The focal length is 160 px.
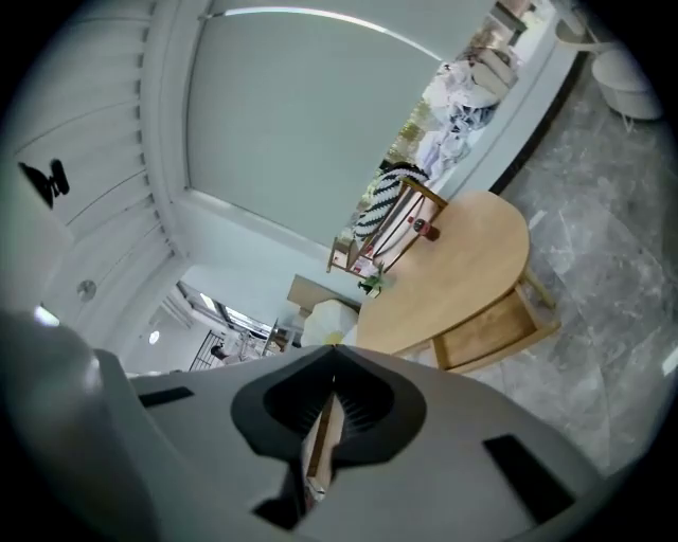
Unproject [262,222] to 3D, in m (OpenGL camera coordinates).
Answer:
(-0.731, 0.425, -1.442)

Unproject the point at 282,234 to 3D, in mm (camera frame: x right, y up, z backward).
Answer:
(-528, 307, -1472)

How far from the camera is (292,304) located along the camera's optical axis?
207.8 cm

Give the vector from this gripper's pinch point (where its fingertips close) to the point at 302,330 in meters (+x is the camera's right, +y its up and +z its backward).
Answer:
(-0.515, -0.912, -2.156)

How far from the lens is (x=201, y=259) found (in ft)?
5.90

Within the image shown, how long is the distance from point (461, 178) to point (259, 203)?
5.069 ft

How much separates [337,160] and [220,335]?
7.50 meters

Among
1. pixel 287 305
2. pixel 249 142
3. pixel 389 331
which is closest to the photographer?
pixel 389 331

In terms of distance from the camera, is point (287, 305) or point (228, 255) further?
point (287, 305)

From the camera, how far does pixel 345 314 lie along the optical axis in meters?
1.65

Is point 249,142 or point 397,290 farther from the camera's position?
point 249,142

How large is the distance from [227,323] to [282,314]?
4251mm

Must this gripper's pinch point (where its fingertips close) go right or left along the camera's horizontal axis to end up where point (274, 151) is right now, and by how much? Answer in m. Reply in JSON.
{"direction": "left", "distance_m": 0.448}

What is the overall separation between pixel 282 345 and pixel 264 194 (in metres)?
2.21

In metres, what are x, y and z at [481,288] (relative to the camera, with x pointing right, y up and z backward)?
(0.388, -0.060, -0.343)

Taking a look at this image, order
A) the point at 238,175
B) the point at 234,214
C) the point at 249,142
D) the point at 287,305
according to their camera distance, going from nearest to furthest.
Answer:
the point at 249,142 → the point at 238,175 → the point at 234,214 → the point at 287,305

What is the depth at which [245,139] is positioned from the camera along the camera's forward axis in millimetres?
908

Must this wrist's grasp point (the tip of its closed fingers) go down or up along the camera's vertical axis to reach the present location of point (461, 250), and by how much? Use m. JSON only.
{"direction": "up", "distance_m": 0.107}

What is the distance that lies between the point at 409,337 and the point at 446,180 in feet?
2.85

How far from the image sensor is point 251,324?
4378 mm

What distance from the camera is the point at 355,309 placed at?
5.860 feet

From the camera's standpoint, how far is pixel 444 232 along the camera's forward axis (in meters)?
0.57

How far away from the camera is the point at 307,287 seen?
5.693 feet

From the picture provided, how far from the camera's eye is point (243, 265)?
169.8cm

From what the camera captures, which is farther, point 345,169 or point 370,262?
point 370,262

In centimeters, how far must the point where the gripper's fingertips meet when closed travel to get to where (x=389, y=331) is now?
66.4

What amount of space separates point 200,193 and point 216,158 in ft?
1.65
